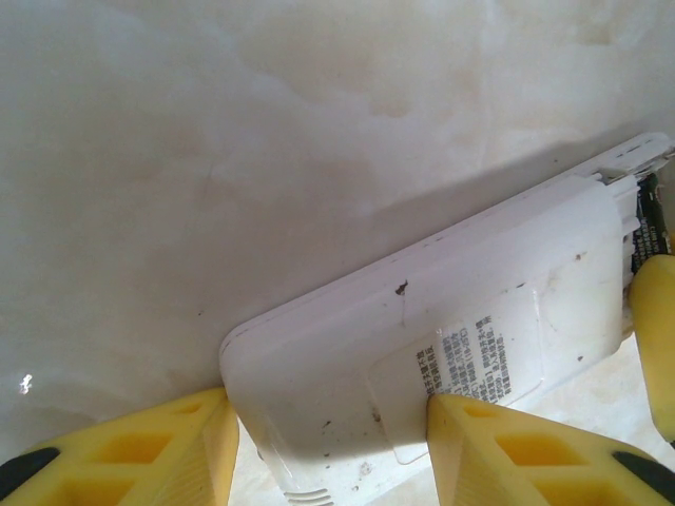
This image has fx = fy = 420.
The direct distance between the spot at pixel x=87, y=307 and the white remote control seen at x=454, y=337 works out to 7.2 cm.
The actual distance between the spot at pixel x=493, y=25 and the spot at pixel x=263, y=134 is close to 5.4 cm.
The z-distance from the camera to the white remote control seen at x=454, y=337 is 8.6 cm.
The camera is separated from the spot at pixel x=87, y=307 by 7.6 cm.
